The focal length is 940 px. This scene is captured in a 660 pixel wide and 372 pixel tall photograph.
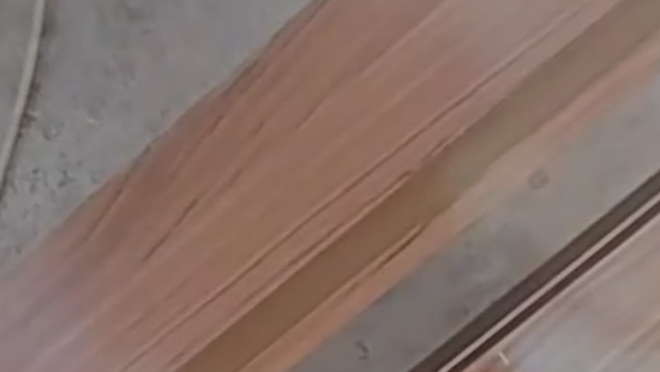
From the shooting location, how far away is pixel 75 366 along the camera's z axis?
42.6 centimetres

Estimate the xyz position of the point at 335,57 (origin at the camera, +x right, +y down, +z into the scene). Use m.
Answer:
(0.001, -0.058, 0.432)

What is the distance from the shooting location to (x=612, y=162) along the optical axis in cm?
75.5

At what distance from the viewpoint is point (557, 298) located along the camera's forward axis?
1.625ft

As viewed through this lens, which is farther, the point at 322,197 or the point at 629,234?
the point at 629,234

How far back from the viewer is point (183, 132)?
429mm

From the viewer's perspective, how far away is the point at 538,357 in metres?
0.490

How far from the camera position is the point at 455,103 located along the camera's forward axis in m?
0.436

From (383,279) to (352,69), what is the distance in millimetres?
99

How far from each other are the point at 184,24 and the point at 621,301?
39.3 cm

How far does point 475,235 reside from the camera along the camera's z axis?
2.465 feet

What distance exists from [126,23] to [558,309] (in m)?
0.403

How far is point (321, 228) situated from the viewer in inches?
17.30

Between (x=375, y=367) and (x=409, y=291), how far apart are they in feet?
0.235

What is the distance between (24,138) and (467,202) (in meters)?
0.417

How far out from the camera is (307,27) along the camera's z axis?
430 mm

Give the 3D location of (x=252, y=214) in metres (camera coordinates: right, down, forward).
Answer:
(-0.036, 0.013, 0.433)

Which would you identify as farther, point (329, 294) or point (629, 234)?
point (629, 234)

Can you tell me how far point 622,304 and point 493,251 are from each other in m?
0.268

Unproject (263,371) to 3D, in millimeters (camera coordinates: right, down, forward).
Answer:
(-32, 90, 448)
